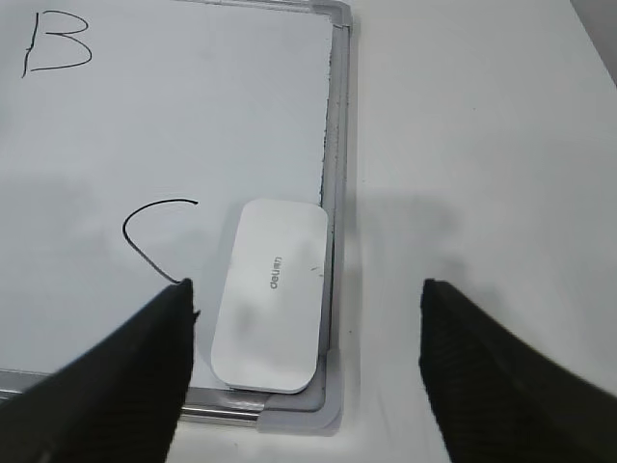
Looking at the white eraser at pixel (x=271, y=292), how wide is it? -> About 6 cm
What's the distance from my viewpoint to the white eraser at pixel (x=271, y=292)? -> About 29 cm
